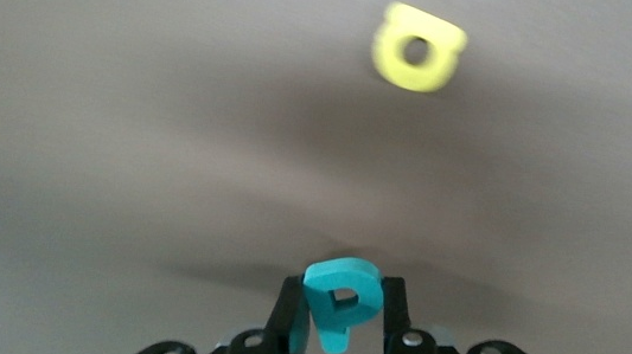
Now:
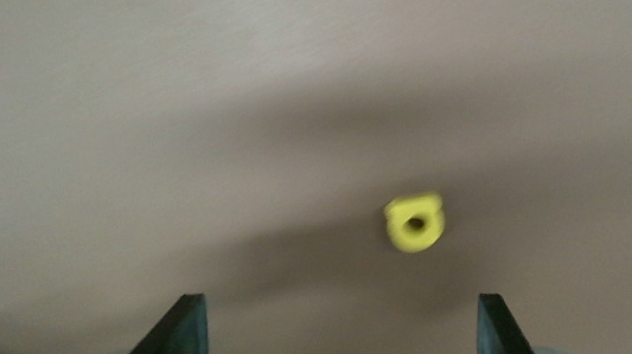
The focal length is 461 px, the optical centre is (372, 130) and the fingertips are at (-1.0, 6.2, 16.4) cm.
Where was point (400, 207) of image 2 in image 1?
[404, 11]
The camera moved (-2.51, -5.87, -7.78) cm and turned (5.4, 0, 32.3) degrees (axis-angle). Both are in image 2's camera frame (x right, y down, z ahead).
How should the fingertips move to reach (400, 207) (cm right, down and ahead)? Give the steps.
Match in image 1: (404, 11)
Lens distortion: small
Corrected for the turn = (404, 11) rotated by (-5.4, 0, -32.3) degrees = (348, 55)
Shift in y = 55 - 207 = -152 px
Pixels from centre = 55 - 130 = -75 px
Depth = (focal length * move down - pixels from centre * move ahead) / shift = (461 * (-5.87) - (-75) * (-7.78)) / (-152) = (-2706.07 - 583.5) / (-152) = -3289.57 / (-152) = 21.6 cm
Right of the camera = (x - centre x) * depth / focal length = (400 - 372) * 21.6 / 461 = 1.3 cm
Down from the camera = (y - centre y) * depth / focal length = (207 - 130) * 21.6 / 461 = 3.6 cm
From the fingertips = (right, down, depth) - fingertips = (1.3, 3.6, 21.6) - (-1.0, 6.2, 16.4) = (2.3, -2.6, 5.2) cm
If I closed now, would that point be between the fingertips? no
